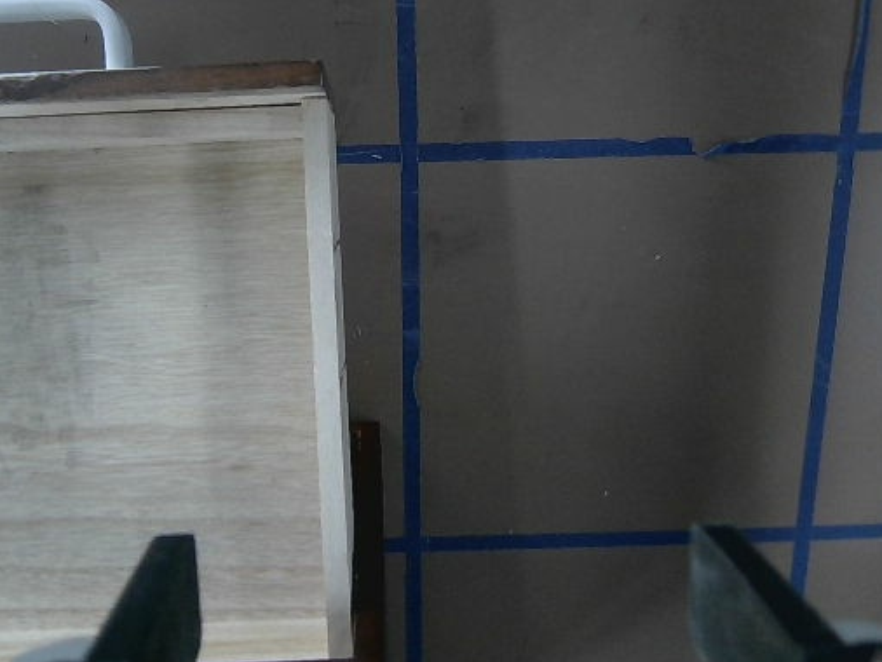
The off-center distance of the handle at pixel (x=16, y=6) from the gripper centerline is 15 centimeters to the left.
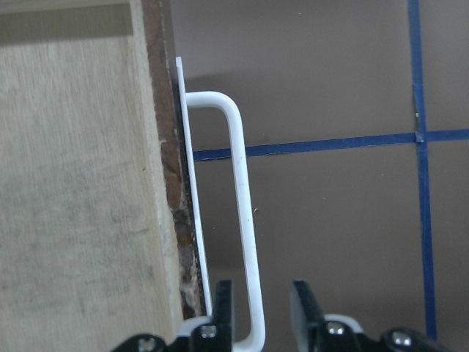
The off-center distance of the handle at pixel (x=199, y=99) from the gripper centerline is 4 centimeters to the left.
